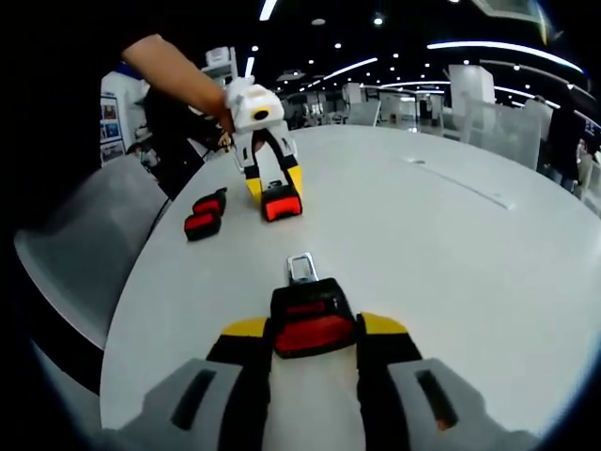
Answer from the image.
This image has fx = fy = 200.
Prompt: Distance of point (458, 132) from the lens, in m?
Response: 1.941 metres

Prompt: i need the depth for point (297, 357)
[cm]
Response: 10.2 centimetres

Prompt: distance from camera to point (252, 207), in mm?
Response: 308 millimetres

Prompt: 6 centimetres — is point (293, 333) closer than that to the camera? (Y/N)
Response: N

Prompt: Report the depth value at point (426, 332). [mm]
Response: 102 millimetres

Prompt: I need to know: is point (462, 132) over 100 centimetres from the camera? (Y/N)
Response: Y

